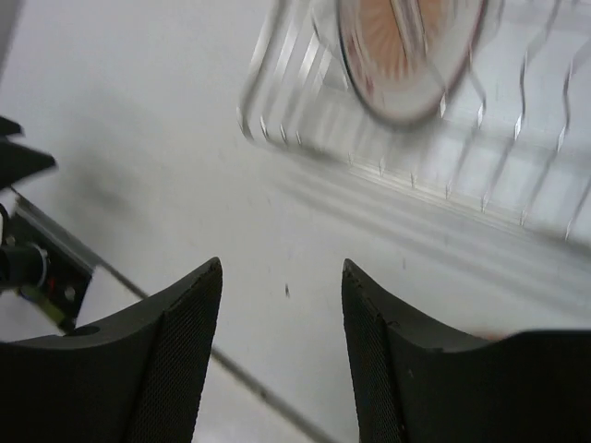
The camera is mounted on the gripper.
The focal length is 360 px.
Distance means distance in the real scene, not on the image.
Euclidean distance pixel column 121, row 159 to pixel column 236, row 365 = 30.5 centimeters
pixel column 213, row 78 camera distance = 42.2 centimeters
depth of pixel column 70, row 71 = 51.9 centimeters
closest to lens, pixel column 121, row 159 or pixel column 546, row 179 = pixel column 546, row 179
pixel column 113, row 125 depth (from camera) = 48.5 centimeters
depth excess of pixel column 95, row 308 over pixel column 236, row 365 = 7.7 centimeters
